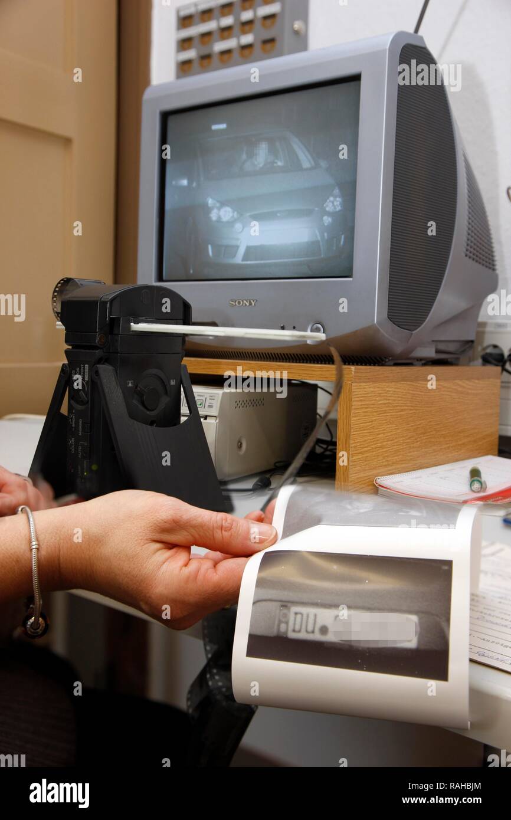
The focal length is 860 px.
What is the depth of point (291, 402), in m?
1.102
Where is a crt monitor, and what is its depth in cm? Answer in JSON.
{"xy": [317, 204], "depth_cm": 101.9}
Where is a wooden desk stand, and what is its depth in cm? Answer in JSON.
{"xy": [396, 414], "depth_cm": 95.2}
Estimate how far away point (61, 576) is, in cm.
70.7
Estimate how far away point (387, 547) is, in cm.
61.5
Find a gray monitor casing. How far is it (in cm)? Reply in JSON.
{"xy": [386, 216], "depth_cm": 94.6}
